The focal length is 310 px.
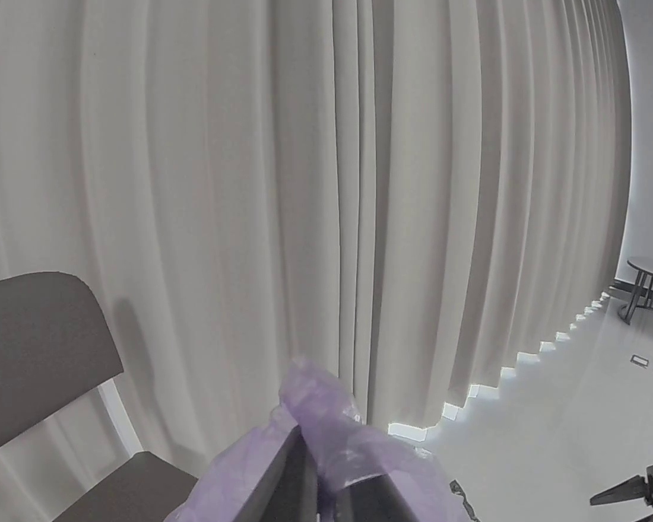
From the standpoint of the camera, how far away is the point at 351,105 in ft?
1.874

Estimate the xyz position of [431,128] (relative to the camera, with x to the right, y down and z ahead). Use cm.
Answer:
(28.0, -35.1, 75.9)

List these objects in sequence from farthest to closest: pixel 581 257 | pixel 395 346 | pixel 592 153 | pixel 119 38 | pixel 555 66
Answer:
1. pixel 581 257
2. pixel 592 153
3. pixel 555 66
4. pixel 395 346
5. pixel 119 38

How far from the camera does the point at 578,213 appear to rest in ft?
4.234

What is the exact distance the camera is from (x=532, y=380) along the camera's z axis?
4.223ft

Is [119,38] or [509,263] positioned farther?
[509,263]

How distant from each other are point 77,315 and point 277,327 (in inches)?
14.91

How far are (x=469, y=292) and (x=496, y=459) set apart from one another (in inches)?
24.19

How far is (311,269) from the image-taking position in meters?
0.654

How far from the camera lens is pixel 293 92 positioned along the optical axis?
57.3 cm

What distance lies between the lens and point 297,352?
2.434ft

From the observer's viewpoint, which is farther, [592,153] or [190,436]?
[592,153]

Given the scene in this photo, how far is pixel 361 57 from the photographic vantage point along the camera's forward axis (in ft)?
1.838

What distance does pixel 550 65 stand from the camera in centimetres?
98.6

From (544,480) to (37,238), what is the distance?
1.489m

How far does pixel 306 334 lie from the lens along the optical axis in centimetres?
70.5

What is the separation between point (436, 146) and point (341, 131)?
0.336 meters

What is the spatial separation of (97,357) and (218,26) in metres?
0.617

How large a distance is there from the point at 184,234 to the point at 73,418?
0.435 m

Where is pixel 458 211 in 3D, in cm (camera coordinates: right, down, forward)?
(37.7, -14.2, 83.6)

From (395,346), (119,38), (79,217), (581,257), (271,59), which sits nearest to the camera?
(119,38)

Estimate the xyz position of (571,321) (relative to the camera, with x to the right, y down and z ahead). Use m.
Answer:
(1.618, 0.388, 1.688)

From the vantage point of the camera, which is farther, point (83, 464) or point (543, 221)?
point (543, 221)
